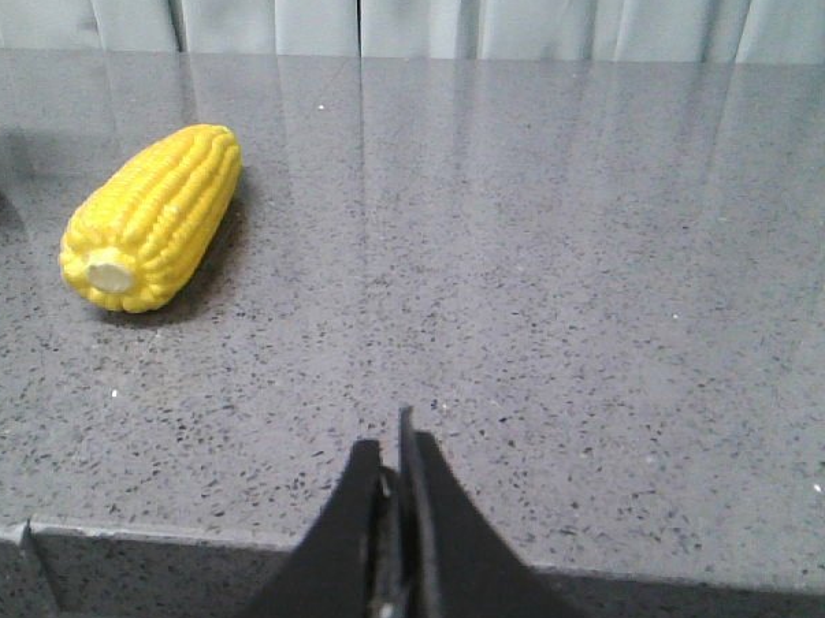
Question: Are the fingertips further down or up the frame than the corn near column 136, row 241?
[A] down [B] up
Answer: [A] down

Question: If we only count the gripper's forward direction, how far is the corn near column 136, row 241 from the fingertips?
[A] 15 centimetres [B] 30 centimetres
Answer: [A] 15 centimetres

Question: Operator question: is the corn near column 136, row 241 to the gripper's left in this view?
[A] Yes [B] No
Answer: [A] Yes

